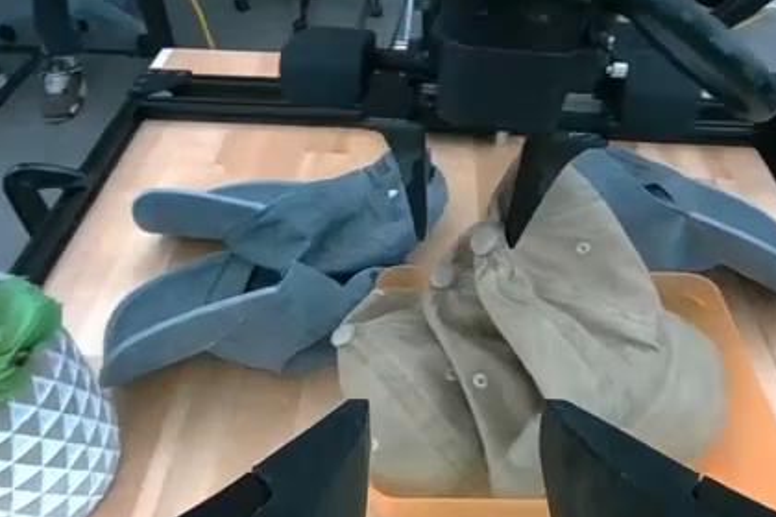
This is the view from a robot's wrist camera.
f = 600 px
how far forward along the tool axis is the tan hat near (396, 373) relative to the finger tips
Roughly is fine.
21 cm.
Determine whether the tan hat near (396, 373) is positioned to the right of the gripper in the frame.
No.
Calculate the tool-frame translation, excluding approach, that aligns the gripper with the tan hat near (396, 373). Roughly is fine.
2 cm left, 9 cm down.
